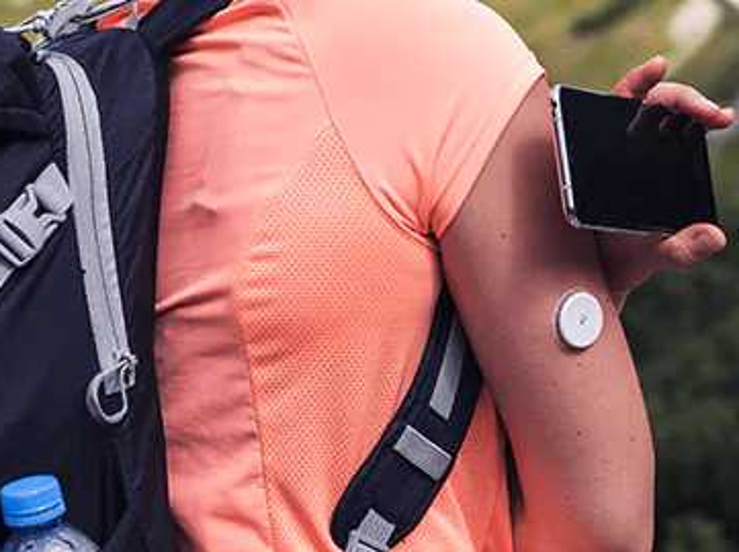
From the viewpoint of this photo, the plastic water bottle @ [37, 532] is 43 inches away.
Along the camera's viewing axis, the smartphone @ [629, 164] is 48 inches out.
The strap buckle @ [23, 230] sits 43 inches from the camera.
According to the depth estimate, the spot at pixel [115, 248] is 45 inches from the camera.
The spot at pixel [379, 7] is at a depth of 46 inches.
